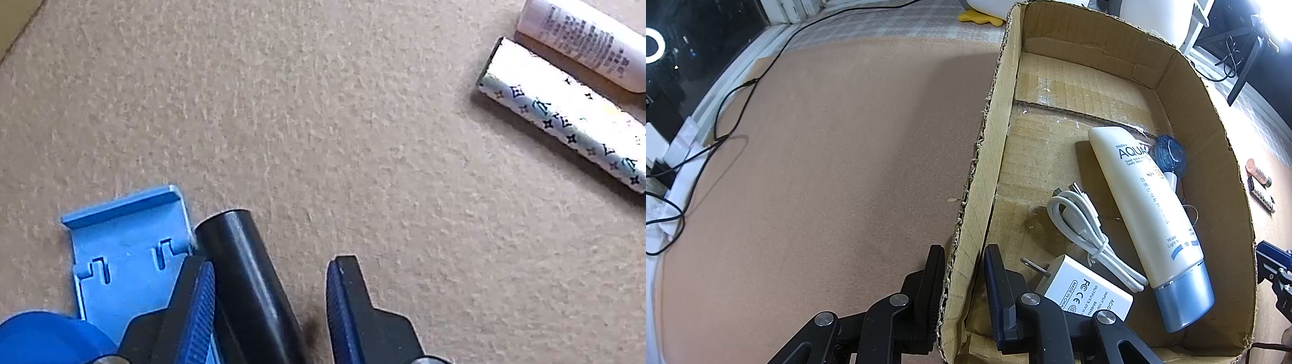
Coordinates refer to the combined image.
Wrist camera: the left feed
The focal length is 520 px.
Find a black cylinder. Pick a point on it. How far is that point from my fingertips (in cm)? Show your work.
Where the fingertips would meet: pixel (272, 281), depth ≈ 12.9 cm
Black cylinder: pixel (257, 310), depth ≈ 12.0 cm
Ahead = object depth − fingertip depth = 12.0 − 12.9 = -0.9 cm
Right of the fingertips ≈ -0.4 cm
Down from the fingertips ≈ 0.5 cm
Distance = √(ahead² + right² + down²) = √((-0.9)² + (-0.4)² + 0.5²) = 1.1 cm
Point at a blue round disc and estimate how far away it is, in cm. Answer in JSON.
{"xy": [38, 349], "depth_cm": 11.6}
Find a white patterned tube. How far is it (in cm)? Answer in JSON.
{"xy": [585, 133], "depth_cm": 13.9}
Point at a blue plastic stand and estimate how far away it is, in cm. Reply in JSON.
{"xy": [132, 269], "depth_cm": 13.6}
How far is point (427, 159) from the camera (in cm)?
15.0
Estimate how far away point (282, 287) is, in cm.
12.8
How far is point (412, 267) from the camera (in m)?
0.14
